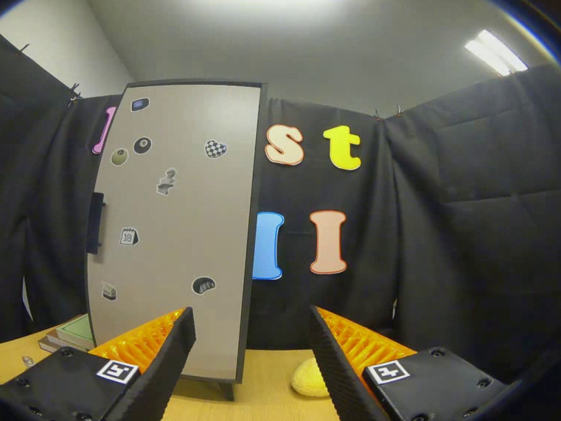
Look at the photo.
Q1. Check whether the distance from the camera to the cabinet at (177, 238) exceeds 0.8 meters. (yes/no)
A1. No

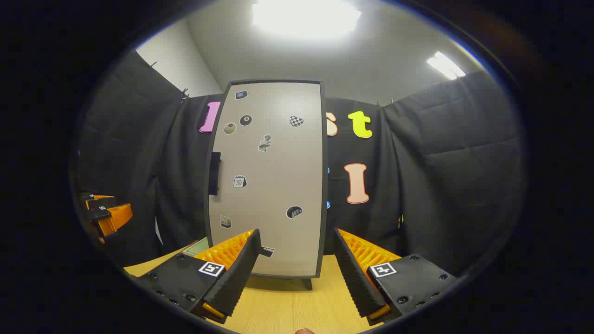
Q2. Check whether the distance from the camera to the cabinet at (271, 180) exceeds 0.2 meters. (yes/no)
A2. Yes

